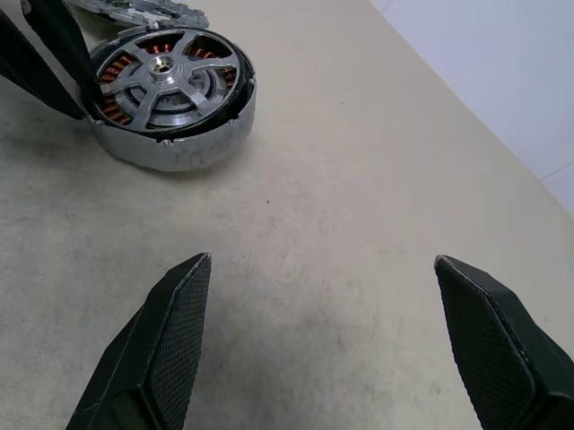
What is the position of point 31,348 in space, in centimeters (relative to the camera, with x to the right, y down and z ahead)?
(-8.8, 4.7, 12.2)

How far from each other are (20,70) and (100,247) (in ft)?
0.25

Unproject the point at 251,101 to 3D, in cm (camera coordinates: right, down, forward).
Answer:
(-1.7, -5.8, 18.1)

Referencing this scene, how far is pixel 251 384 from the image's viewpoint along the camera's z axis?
0.15m

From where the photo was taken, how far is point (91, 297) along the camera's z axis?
14.0cm

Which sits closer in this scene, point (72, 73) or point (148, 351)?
point (148, 351)

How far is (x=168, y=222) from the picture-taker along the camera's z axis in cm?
17.2

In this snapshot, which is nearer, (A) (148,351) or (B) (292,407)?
(A) (148,351)

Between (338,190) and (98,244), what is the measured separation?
0.15 m

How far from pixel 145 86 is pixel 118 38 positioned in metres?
0.04

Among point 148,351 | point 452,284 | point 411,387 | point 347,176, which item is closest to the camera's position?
point 148,351

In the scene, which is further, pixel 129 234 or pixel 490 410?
pixel 129 234

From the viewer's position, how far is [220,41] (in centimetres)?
19.0

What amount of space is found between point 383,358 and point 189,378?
5.45 inches

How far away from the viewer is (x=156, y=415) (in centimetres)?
6.4

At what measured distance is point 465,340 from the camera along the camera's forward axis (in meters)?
0.09

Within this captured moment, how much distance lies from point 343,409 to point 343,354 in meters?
0.03

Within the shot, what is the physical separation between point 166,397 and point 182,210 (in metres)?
0.12

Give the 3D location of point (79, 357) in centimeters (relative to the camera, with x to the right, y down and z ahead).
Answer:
(-7.4, 5.2, 12.7)

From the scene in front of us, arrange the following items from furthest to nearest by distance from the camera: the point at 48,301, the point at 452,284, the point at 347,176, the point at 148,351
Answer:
1. the point at 347,176
2. the point at 48,301
3. the point at 452,284
4. the point at 148,351

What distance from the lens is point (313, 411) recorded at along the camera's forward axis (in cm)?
15.5

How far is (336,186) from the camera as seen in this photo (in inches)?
9.74

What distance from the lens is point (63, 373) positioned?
0.400ft
